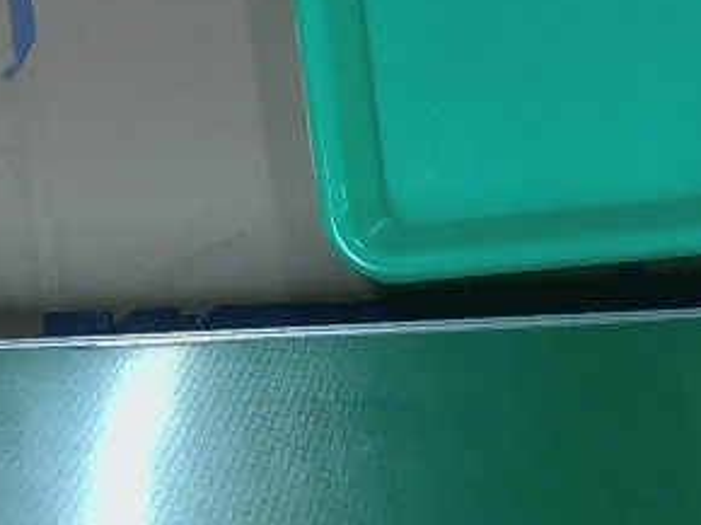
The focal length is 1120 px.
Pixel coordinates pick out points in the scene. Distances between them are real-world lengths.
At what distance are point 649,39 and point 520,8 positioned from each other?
0.051 meters

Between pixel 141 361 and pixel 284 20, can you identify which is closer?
pixel 141 361

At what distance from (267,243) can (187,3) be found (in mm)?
100

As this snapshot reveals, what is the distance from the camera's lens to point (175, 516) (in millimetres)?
418

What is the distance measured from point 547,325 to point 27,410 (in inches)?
7.59

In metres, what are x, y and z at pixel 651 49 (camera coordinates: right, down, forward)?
(0.117, -0.083, 0.437)

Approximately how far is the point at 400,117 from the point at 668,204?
0.112 m

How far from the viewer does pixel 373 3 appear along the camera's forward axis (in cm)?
45.5

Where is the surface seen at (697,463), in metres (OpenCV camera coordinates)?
(0.121, 0.070, 0.380)

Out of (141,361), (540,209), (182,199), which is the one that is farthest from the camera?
(182,199)

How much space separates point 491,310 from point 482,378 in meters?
0.072

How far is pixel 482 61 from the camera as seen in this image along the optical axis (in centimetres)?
45.0

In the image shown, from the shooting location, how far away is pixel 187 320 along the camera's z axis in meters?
0.487

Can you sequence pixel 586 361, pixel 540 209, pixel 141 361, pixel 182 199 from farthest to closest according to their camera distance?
pixel 182 199 → pixel 540 209 → pixel 141 361 → pixel 586 361

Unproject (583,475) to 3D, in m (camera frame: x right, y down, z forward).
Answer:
(0.082, 0.075, 0.387)

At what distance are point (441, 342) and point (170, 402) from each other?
102mm

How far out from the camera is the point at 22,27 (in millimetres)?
489

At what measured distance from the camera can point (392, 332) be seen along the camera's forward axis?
1.298 feet

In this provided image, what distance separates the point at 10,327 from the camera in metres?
0.502

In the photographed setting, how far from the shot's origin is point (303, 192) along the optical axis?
47.2cm

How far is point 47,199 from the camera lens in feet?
1.619

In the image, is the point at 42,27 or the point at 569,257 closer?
the point at 569,257

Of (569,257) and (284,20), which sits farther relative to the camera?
(284,20)
